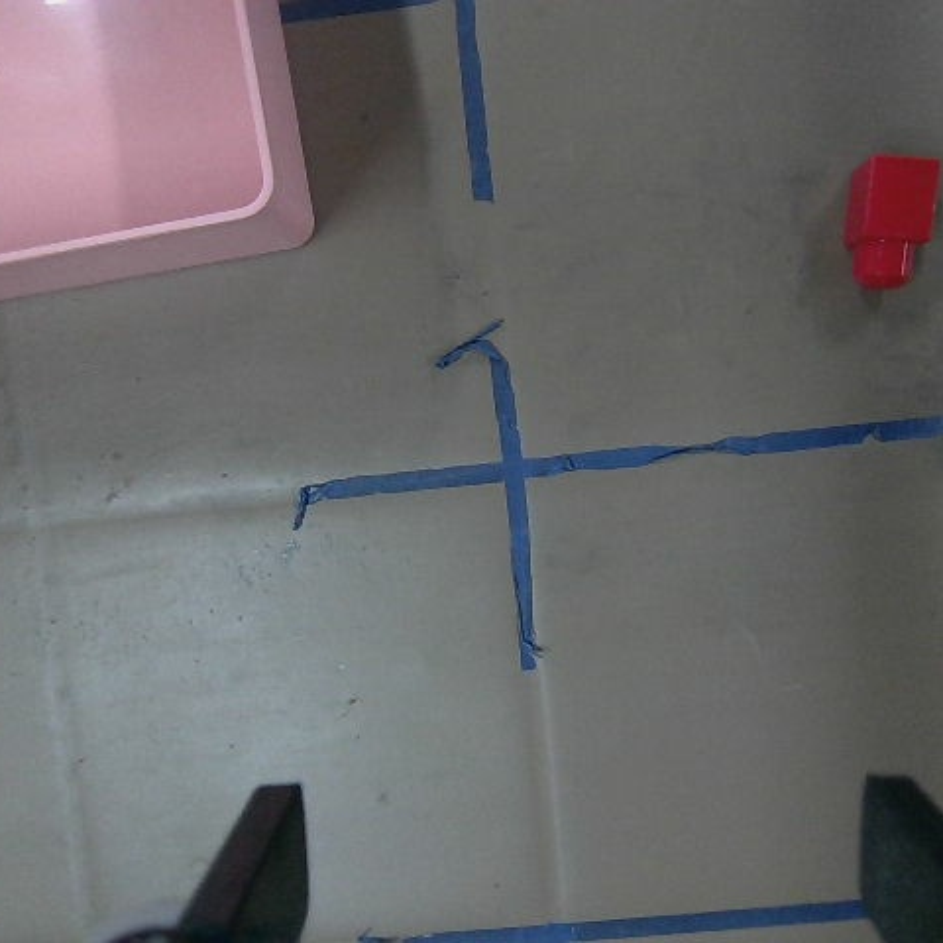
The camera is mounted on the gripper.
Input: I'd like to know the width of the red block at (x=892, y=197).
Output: I'd estimate 3.8 cm.
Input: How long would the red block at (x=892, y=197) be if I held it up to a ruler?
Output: 5.8 cm or so.
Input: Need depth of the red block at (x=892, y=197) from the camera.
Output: It's 41.4 cm away.
